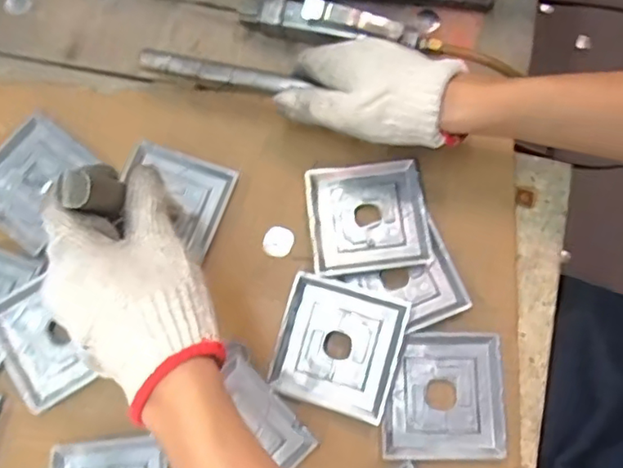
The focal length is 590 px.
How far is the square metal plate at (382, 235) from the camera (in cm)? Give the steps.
Opposite edges: (308, 224), (426, 210)
True span ~ 9.4 cm
Apparent span = sqrt((426 - 308)**2 + (224 - 210)**2) = 119 px
Depth = focal length * true span / apparent span = 590 * 9.4 / 119 = 46.6 cm
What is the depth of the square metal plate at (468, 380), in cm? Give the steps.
Opposite edges: (443, 332), (443, 461)
True span ~ 9.5 cm
Apparent span = 461 - 332 = 129 px
Depth = focal length * true span / apparent span = 590 * 9.5 / 129 = 43.4 cm
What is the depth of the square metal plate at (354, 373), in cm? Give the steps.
Opposite edges: (356, 287), (321, 407)
True span ~ 9.3 cm
Apparent span = sqrt((356 - 321)**2 + (407 - 287)**2) = 125 px
Depth = focal length * true span / apparent span = 590 * 9.3 / 125 = 43.9 cm
